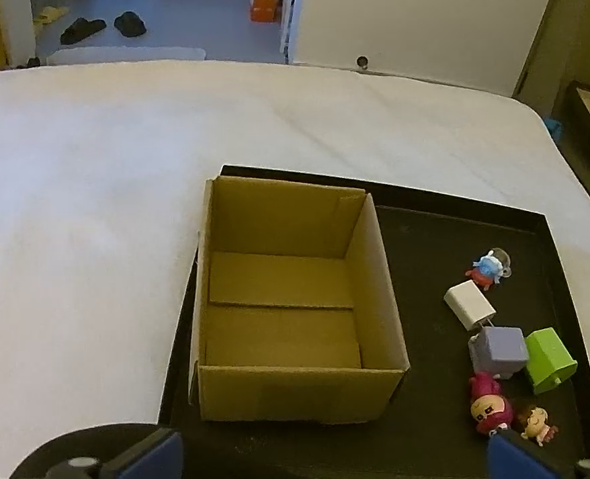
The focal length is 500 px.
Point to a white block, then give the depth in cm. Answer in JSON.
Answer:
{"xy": [469, 304], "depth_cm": 49.3}

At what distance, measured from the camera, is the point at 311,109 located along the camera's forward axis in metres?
0.787

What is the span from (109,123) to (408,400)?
1.901 ft

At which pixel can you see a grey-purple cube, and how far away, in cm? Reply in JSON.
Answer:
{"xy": [497, 353], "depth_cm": 42.5}

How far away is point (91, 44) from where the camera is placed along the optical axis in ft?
6.519

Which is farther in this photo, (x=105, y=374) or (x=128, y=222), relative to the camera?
(x=128, y=222)

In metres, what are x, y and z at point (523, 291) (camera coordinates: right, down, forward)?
(0.267, 0.056, 0.539)

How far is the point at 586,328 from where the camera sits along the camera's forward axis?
1.658 feet

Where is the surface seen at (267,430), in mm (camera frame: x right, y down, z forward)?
(-24, 155, 386)

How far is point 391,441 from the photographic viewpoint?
39.2 cm

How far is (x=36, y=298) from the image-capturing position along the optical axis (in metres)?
0.464

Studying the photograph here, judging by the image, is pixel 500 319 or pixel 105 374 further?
pixel 500 319

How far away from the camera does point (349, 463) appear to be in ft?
1.230

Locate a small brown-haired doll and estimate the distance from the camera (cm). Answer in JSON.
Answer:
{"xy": [537, 423], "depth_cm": 39.0}

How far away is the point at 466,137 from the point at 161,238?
20.66 inches

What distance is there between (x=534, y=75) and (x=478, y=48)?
0.247m

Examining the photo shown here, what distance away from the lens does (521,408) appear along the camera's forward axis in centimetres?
42.7

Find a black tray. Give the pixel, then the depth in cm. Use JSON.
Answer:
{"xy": [578, 338], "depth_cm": 47.1}

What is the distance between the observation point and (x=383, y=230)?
1.895ft

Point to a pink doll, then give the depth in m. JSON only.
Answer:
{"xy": [489, 409], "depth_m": 0.395}

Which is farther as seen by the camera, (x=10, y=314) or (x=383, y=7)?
(x=383, y=7)

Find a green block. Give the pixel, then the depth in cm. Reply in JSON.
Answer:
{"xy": [550, 359], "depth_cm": 42.0}

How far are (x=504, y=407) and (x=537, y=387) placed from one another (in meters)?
0.059
